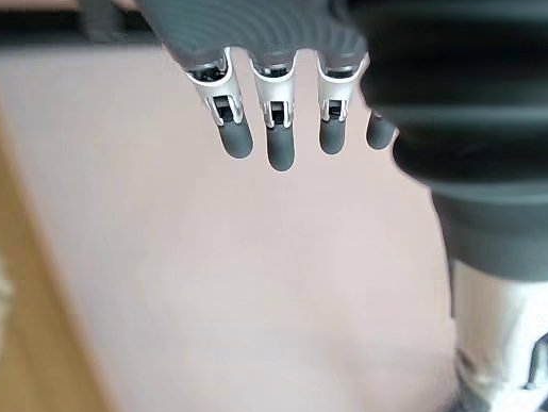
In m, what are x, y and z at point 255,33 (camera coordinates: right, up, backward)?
(-0.004, 0.039, -0.073)

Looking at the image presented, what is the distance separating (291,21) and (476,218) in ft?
0.177

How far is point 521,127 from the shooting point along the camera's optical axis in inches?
1.54

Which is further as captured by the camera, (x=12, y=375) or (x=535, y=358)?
(x=12, y=375)

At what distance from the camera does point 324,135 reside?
0.157 metres

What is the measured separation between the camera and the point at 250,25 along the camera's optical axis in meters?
0.070

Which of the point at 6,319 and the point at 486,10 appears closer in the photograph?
the point at 486,10

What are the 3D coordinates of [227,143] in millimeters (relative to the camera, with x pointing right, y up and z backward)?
(-23, 31, -162)

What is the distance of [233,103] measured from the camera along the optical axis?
5.68 inches

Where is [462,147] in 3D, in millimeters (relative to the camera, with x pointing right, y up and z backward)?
(29, 9, -46)

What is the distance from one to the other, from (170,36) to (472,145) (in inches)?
2.74

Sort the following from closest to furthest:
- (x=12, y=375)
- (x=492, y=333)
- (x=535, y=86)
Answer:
1. (x=535, y=86)
2. (x=492, y=333)
3. (x=12, y=375)

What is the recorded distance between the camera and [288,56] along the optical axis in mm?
91

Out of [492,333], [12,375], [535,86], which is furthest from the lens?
[12,375]

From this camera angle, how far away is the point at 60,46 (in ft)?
0.788

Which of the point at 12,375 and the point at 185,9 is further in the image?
the point at 12,375

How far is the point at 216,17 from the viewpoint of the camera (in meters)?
0.069

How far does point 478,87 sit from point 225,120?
12.4 centimetres

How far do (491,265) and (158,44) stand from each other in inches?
11.69

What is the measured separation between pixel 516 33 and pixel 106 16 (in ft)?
0.837

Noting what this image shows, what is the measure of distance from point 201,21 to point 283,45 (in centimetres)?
1.9

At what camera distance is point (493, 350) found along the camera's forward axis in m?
0.057

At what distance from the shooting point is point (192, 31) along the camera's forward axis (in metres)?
0.073
